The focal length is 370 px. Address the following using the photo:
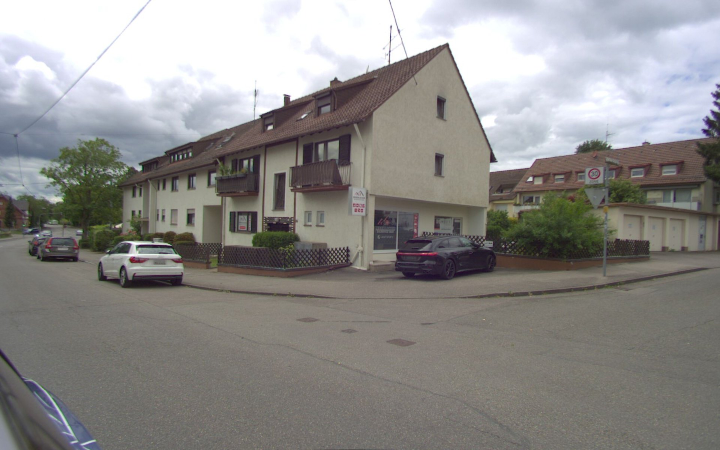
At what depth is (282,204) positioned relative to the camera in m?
19.7

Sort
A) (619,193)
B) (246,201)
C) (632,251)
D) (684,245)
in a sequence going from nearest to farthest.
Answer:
(632,251) < (246,201) < (684,245) < (619,193)

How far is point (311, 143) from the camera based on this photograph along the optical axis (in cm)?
1825

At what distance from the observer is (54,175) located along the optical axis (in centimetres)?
4462

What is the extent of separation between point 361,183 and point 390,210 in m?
6.73

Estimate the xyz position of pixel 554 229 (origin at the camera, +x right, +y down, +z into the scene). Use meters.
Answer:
(7.66, 0.22, 14.30)

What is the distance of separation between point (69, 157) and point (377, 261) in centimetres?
4799

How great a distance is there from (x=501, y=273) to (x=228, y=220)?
1772cm

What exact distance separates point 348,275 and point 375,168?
4967 mm

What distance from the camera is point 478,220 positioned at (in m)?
22.1

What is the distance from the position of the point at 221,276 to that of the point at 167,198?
24.3 metres

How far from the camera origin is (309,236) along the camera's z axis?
17.9 metres

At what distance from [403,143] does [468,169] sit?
561cm

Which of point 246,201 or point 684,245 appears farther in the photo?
point 684,245

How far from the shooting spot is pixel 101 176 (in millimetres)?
43901

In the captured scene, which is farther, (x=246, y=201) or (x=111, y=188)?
(x=111, y=188)

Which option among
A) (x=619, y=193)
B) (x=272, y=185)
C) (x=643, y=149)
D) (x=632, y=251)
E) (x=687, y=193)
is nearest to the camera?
(x=632, y=251)

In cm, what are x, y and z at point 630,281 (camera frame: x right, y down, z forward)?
(870, 176, 1177)

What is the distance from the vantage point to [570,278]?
11.5 metres

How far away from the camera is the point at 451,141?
19.1 metres

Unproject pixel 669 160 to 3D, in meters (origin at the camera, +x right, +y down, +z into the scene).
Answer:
(35.03, -6.82, 41.63)

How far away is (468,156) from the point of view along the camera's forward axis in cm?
2029
